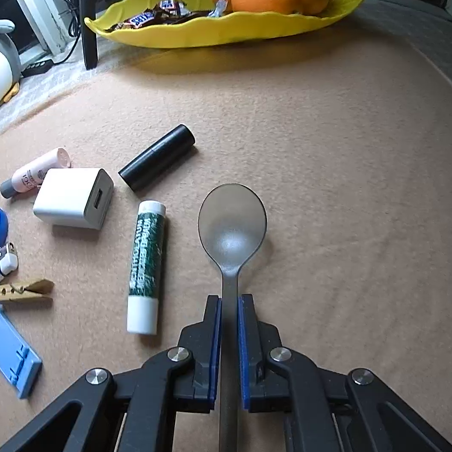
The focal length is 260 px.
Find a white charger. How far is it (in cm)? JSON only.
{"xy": [74, 197], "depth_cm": 13.5}
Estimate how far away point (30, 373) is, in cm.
11.6
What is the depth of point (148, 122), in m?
0.181
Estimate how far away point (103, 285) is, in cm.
13.9
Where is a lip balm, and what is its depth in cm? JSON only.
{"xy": [148, 243], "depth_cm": 13.0}
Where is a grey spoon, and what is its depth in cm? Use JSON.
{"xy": [231, 224], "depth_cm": 13.7}
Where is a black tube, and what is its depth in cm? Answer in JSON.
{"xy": [174, 145], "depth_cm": 15.4}
